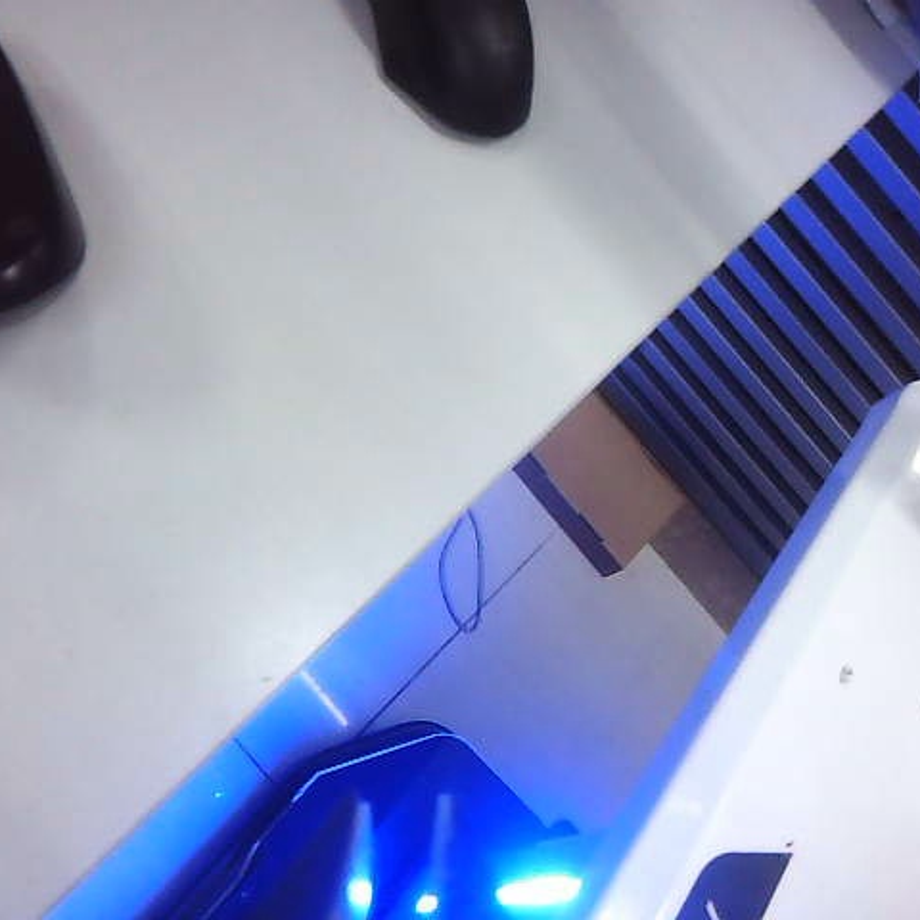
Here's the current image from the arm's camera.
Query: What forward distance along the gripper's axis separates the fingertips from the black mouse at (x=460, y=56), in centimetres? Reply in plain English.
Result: The forward distance from the fingertips along the approach axis to the black mouse at (x=460, y=56) is 30.2 centimetres.
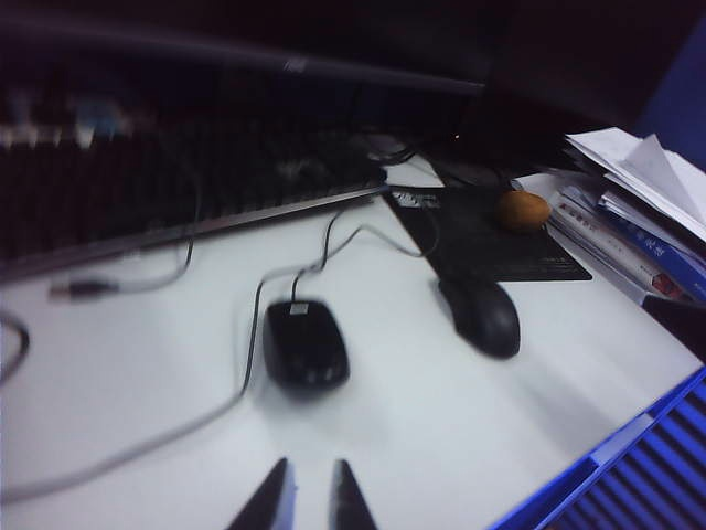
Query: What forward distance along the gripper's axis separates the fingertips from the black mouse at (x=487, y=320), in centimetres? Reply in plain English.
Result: The forward distance from the fingertips along the approach axis to the black mouse at (x=487, y=320) is 32.4 centimetres.
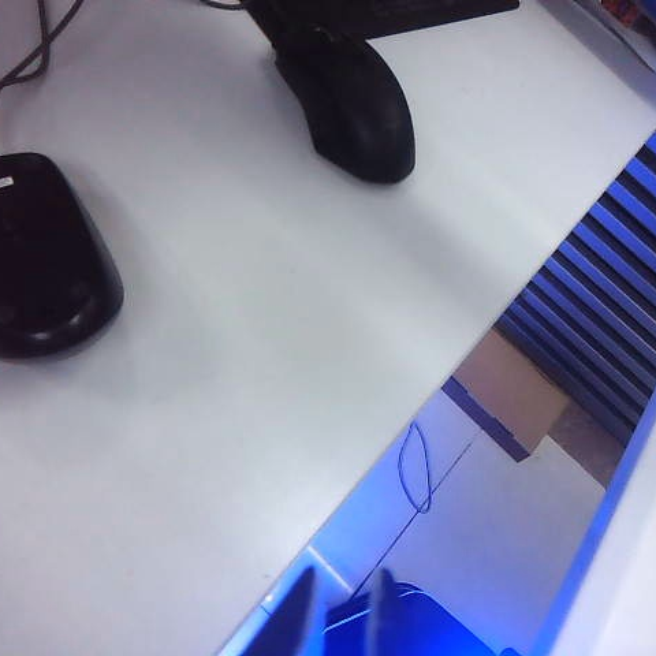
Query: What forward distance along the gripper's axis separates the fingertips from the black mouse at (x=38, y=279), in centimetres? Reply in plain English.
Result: The forward distance from the fingertips along the approach axis to the black mouse at (x=38, y=279) is 14.8 centimetres.
